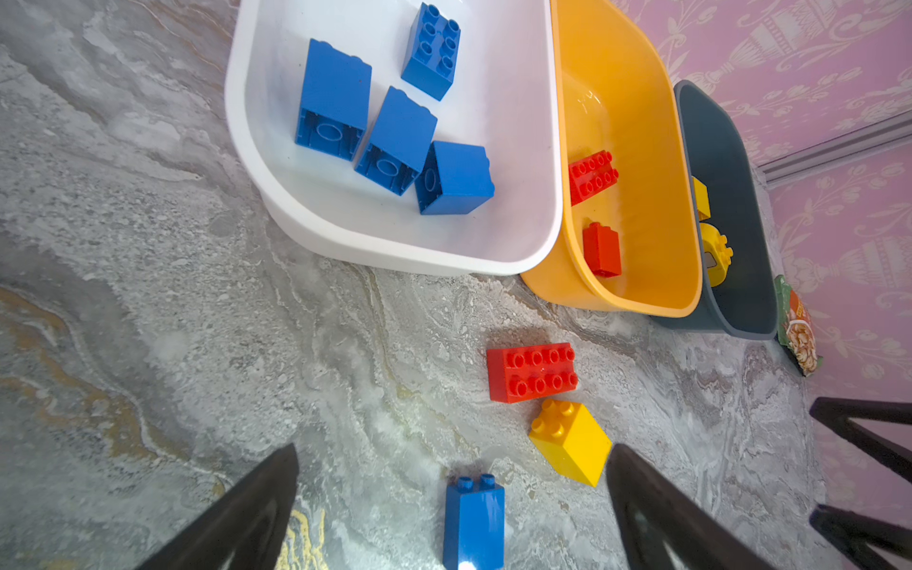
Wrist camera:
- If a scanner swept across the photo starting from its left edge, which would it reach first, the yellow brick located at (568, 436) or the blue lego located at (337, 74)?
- the blue lego
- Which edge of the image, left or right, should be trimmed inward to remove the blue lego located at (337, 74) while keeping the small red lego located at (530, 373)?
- left
